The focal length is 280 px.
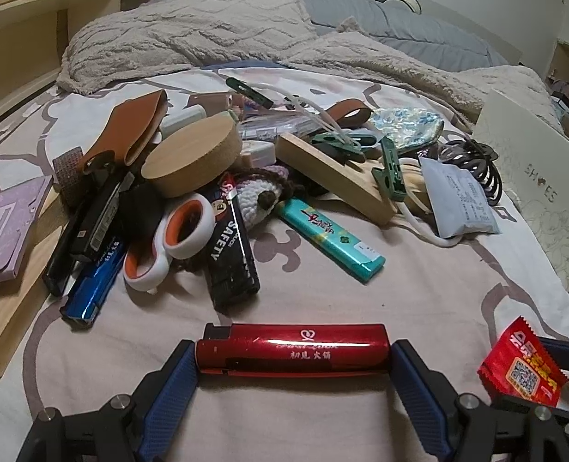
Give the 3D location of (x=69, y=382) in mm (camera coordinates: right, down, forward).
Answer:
(-98, 63, 87)

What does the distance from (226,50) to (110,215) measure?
0.551 m

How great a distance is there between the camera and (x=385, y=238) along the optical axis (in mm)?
184

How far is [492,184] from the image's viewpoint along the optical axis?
0.839ft

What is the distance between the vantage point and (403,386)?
0.087 metres

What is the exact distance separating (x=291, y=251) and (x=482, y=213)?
17.6 centimetres

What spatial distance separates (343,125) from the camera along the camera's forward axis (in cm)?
25.1

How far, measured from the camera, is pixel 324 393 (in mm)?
104

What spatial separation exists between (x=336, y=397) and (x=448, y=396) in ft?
0.169

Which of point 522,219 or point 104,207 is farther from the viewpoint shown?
point 522,219

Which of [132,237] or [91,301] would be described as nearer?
[91,301]

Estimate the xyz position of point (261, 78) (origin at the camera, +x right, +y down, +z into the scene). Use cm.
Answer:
(-4.0, -25.8, 42.9)

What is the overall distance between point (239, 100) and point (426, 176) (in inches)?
7.06

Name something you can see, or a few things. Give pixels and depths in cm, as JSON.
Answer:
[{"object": "round wooden lid", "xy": [193, 155], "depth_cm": 15.0}, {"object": "packet", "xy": [523, 368], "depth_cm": 10.3}, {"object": "red lighter", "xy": [294, 349], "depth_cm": 10.3}, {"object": "black lighter", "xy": [232, 257], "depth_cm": 14.0}, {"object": "wooden block", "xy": [336, 178], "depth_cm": 19.2}, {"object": "blue lighter", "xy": [91, 287], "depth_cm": 12.2}]

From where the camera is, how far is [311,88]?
1.372ft

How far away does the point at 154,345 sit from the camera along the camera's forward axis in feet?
0.371

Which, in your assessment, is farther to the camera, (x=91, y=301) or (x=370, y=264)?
(x=370, y=264)

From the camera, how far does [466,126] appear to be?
0.431m
